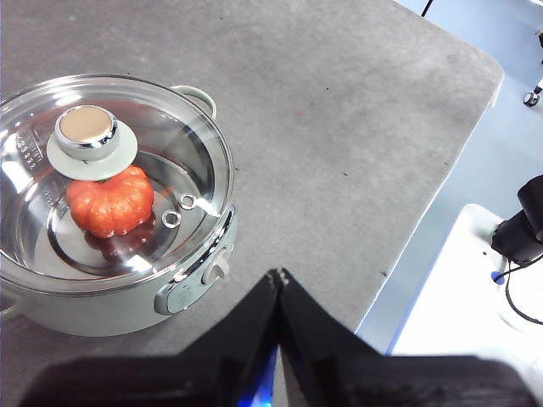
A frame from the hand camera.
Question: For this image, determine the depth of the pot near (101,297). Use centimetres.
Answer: about 30.7 cm

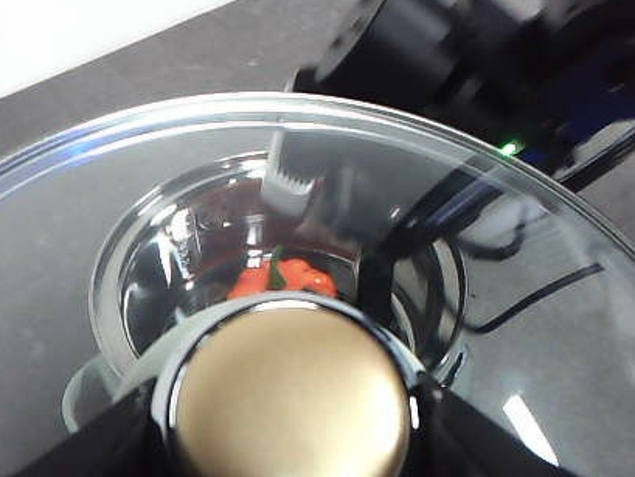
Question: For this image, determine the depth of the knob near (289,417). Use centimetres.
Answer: about 10.7 cm

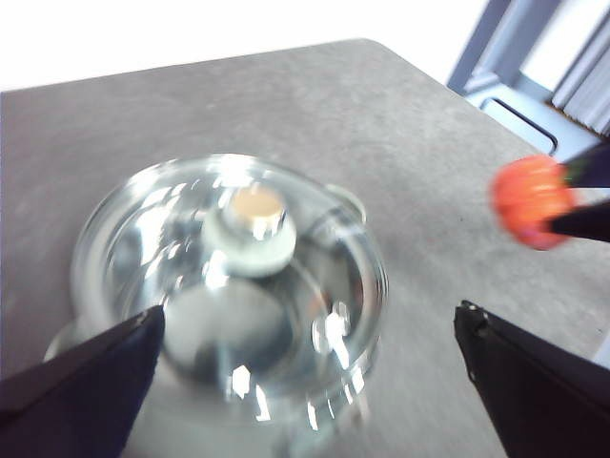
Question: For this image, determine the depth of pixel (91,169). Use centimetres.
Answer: about 56.1 cm

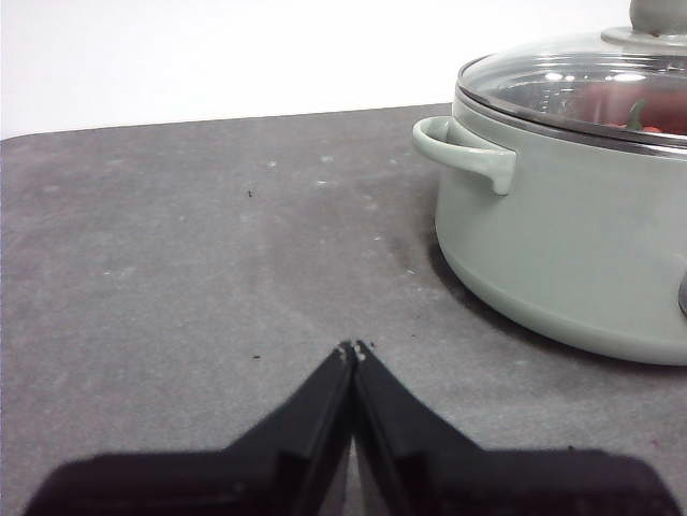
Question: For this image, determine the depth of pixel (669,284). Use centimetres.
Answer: about 23.4 cm

